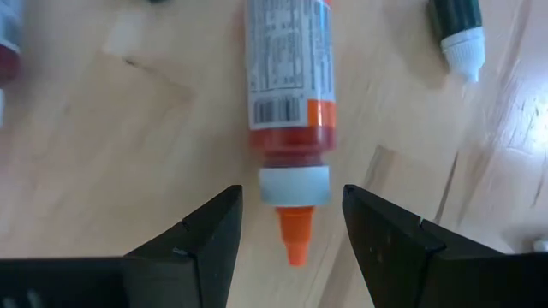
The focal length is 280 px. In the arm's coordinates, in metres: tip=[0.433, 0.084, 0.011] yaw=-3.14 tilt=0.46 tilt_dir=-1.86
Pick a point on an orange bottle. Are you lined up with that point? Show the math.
Orange bottle: pixel (287, 69)
Spot straight below the gripper: (299, 200)
Offset right in the image ≈ -0.008 m
Offset up in the image ≈ 0.047 m
Image right, in the arm's axes = (cos(yaw), sin(yaw)) = (cos(-3.14), sin(-3.14)) = (-1.000, -0.002)
Image up, in the arm's axes = (-sin(yaw), cos(yaw)) = (0.002, -1.000)
Move = offset right · image right + offset up · image up = -0.008 · (-1.000, -0.002) + 0.047 · (0.002, -1.000) = (0.008, -0.047) m
Target = tip + move = (0.433, 0.084) + (0.008, -0.047) = (0.441, 0.037) m
Length of the move = √(0.008² + (-0.047)²) = 0.048 m
Lined up (within 0.02 m)? 0.048 ≥ 0.02, so no
